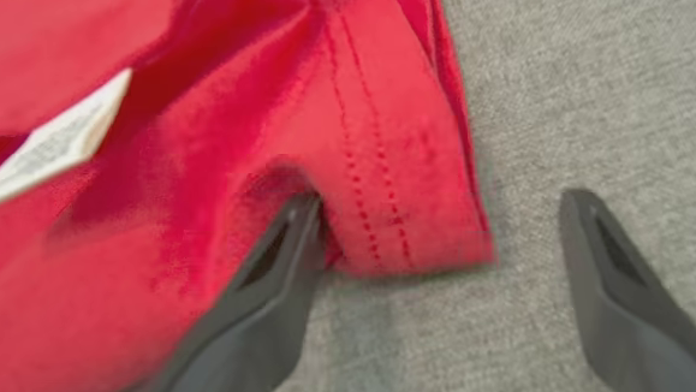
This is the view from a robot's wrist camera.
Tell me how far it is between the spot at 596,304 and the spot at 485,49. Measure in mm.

My estimate is 62 mm.

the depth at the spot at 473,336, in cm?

It's 9.9 cm away.

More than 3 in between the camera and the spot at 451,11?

yep

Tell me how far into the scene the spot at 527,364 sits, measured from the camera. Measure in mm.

Depth: 93 mm.

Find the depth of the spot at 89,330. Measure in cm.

Around 12.4 cm.

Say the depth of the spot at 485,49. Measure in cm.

Looks like 12.0 cm.

